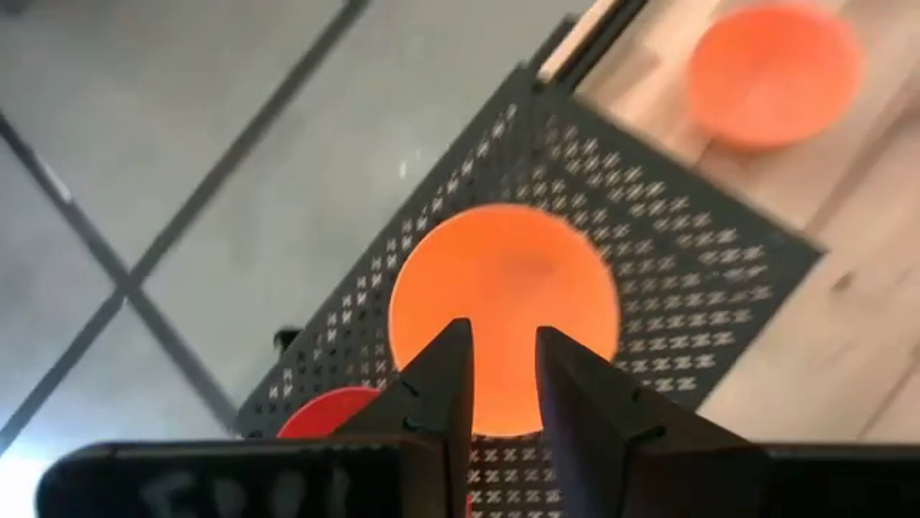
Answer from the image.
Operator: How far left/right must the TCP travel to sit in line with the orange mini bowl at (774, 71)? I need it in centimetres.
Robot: right: 25.6 centimeters
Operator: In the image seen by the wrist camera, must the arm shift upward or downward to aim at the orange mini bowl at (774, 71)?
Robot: up
